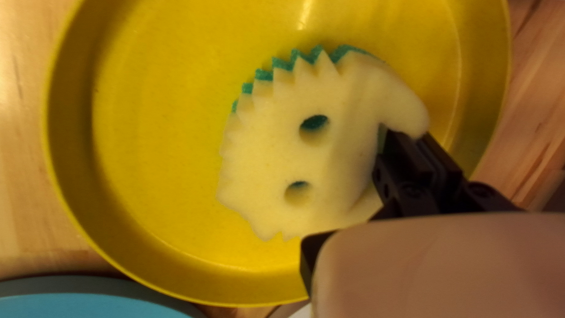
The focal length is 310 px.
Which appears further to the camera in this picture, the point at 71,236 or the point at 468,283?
the point at 71,236

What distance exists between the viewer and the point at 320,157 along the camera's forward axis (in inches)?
5.69

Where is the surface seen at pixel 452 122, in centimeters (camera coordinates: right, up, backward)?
(11.7, 2.4, -21.3)

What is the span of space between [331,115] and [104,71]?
0.106 m

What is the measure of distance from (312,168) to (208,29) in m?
0.083

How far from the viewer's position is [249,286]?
22.9 centimetres

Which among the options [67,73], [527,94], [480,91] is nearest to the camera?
[67,73]

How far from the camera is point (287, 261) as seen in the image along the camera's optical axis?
241 mm

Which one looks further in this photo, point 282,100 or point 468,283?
point 282,100

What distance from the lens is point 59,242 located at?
18.7 centimetres

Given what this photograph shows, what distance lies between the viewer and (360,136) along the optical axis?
0.142 m

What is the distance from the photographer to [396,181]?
12.3cm

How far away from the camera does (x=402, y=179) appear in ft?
0.408

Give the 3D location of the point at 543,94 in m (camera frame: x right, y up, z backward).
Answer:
(0.196, 0.047, -0.231)

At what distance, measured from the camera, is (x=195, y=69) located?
0.156 metres

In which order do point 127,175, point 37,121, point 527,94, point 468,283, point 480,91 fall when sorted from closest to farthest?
1. point 468,283
2. point 37,121
3. point 127,175
4. point 480,91
5. point 527,94

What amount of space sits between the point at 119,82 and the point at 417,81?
0.549 ft

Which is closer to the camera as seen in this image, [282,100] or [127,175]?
[282,100]

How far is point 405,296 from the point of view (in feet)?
0.203

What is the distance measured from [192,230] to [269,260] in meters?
0.066

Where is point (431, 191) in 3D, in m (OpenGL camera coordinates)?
(0.057, -0.013, -0.118)

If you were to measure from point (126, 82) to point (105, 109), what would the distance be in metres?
0.017

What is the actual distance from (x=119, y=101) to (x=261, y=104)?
0.075m
